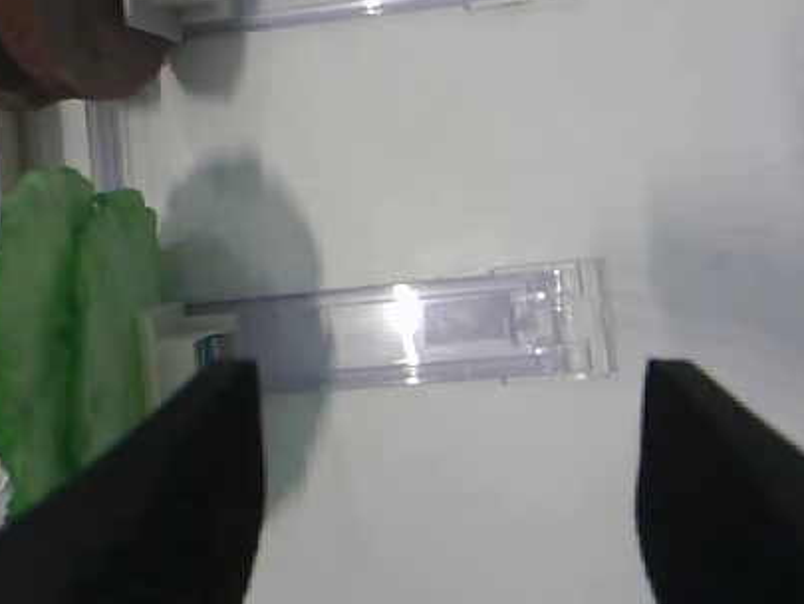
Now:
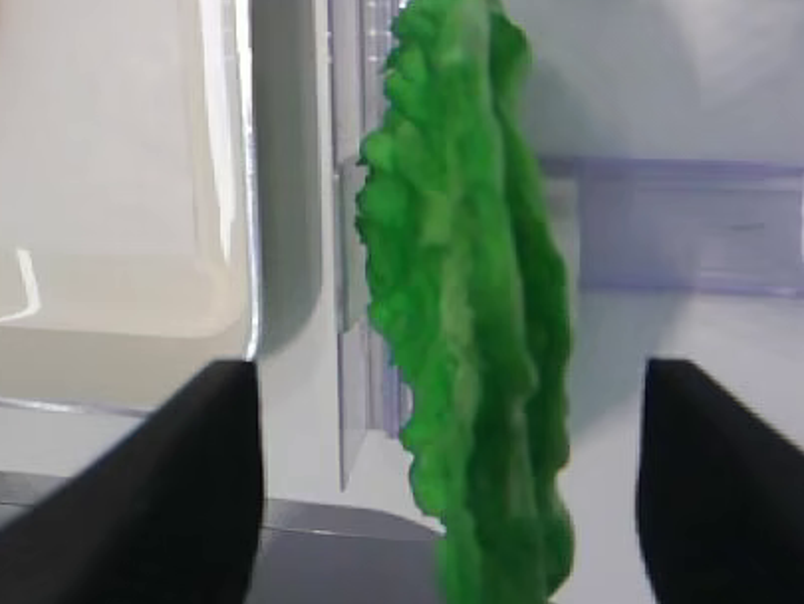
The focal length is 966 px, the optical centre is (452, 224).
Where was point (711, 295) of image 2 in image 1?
[342, 386]
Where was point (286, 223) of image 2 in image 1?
hidden
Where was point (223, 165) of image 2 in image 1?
hidden
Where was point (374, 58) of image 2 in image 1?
hidden
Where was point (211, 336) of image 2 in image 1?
hidden
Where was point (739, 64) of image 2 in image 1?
[333, 224]
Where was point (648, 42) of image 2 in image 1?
[275, 217]
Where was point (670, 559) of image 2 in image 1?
on the gripper
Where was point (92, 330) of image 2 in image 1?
out of view
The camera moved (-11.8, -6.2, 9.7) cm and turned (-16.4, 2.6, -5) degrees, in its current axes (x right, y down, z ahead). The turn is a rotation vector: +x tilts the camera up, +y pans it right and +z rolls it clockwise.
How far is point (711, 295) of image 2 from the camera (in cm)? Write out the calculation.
Match in image 1: (342, 386)
Lens distortion: small
Without the rotation = (342, 386) rotated by (16.4, -2.6, 5) degrees = (296, 96)
Parallax in x = 296 - 711 = -415 px
Pixels from centre = 296 - 452 = -156 px
Depth = (focal length · move right - pixels from centre · move ahead) / parallax = (966 · (-11.8) - (-156) · 9.7) / (-415) = (-11398.8 - (-1513.2)) / (-415) = -9885.6 / (-415) = 23.8 cm
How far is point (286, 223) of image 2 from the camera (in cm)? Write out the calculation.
Match in image 1: hidden, so can't triangulate
Depth ≈ 25.2 cm
